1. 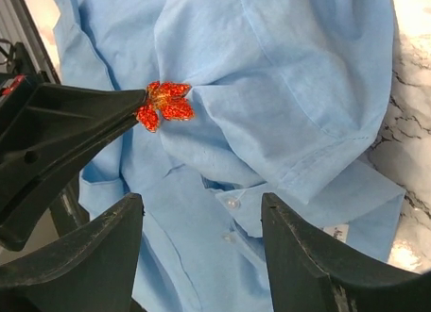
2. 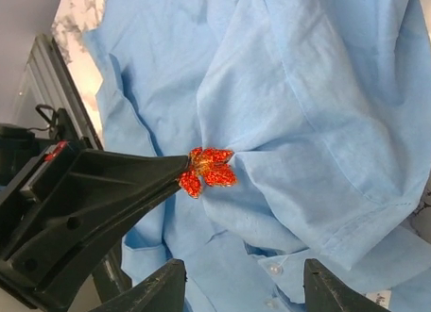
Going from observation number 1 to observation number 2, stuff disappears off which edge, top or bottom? bottom
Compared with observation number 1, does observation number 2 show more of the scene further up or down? up
